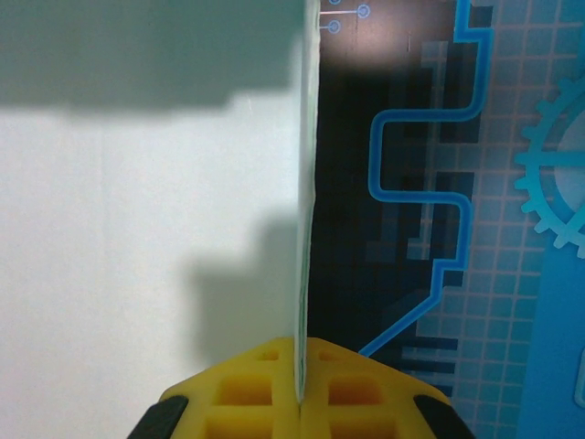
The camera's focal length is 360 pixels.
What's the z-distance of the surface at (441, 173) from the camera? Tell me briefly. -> Depth: 51.6 centimetres.
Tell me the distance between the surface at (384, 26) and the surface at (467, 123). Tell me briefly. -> approx 17.6 centimetres
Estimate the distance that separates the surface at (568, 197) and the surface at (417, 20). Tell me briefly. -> About 32.3 centimetres.
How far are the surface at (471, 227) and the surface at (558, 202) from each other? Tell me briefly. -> roughly 12.0 centimetres
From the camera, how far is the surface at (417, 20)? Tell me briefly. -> About 47.7 centimetres.
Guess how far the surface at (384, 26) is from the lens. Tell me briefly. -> Approximately 48.4 centimetres.
